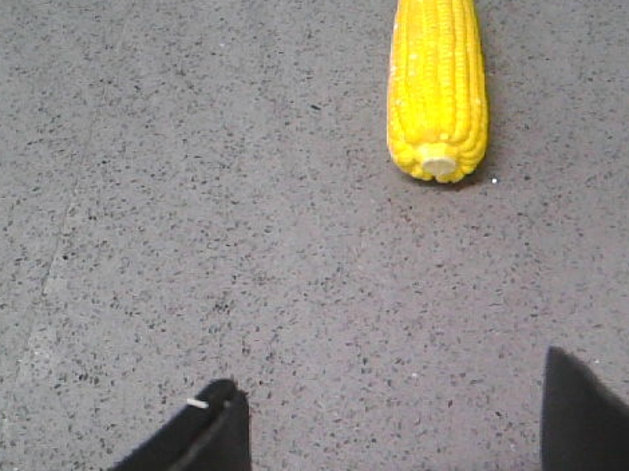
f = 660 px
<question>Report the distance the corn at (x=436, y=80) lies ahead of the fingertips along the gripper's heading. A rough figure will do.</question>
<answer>24 cm</answer>
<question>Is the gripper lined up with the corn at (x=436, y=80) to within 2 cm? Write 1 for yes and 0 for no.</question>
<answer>0</answer>
